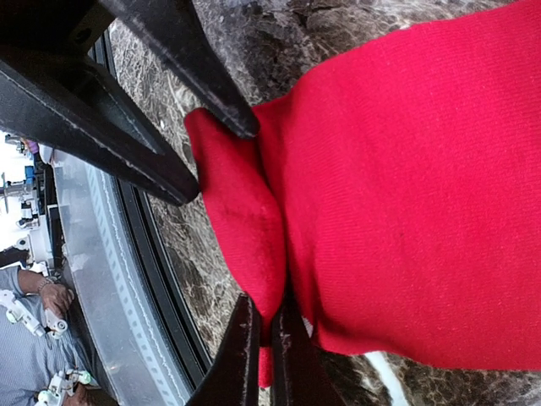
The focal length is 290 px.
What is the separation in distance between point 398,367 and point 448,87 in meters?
0.072

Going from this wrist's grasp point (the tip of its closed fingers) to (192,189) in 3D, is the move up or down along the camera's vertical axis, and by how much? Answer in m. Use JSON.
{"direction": "up", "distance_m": 0.034}

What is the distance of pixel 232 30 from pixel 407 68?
72 millimetres

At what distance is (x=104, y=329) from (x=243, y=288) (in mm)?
378

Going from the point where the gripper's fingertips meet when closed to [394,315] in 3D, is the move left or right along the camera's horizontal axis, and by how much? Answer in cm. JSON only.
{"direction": "right", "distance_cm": 3.0}

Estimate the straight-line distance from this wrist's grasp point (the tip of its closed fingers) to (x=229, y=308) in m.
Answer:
0.044

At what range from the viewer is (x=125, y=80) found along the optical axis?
0.582ft

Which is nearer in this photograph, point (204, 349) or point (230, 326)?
point (230, 326)

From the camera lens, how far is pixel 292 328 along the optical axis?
59 mm

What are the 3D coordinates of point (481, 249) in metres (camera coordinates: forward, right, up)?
(0.045, 0.043, -0.009)

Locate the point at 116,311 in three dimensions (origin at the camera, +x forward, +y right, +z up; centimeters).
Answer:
(25.9, -15.0, -11.1)

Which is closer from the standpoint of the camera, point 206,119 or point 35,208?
point 206,119

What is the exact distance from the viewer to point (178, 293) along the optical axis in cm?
15.1

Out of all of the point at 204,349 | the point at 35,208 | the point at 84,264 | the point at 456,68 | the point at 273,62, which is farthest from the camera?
the point at 35,208

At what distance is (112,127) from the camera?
0.062 metres

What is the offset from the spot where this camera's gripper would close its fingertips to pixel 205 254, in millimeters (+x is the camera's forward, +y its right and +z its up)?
(45, -26, 8)

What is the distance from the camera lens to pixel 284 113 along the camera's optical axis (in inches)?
3.10

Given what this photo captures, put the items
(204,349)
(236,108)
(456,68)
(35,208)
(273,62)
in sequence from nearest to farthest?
(456,68) → (236,108) → (273,62) → (204,349) → (35,208)

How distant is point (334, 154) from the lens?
0.068 m

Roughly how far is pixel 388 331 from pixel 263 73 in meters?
0.085

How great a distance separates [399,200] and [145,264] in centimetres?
16.9

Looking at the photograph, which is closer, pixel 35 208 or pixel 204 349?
pixel 204 349

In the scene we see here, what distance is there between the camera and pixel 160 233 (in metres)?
0.157

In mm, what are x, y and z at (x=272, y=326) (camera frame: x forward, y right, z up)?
(68, 3, -30)

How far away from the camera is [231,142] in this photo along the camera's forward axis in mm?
79

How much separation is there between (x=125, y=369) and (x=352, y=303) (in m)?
0.357

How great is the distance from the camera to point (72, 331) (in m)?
0.696
